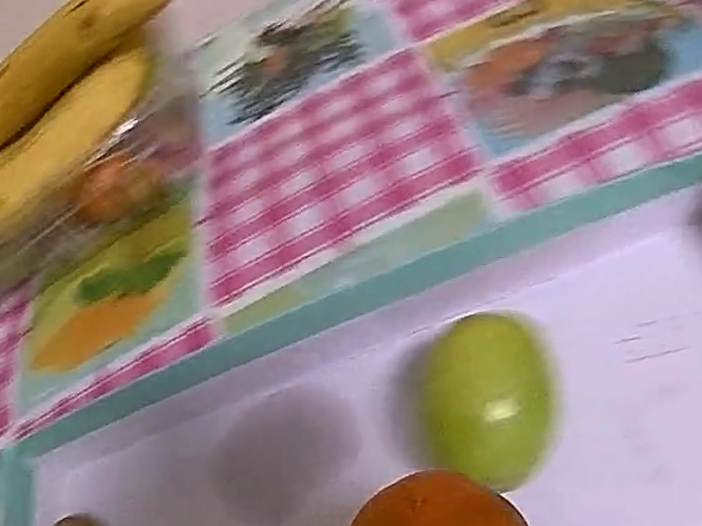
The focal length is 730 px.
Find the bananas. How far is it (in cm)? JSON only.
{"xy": [19, 110], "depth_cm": 32.1}
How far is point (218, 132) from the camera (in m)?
0.367
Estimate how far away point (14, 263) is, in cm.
33.4
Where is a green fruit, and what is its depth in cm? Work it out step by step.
Location: (491, 399)
Opposite edges: (412, 406), (558, 398)
Apparent size = √((558 - 412)² + (406 - 398)²) = 146 px
Real size ≈ 4.1 cm
Distance from the camera = focal length × real size / apparent size = 730 × 4.1 / 146 = 20.5 cm
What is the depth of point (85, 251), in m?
0.352
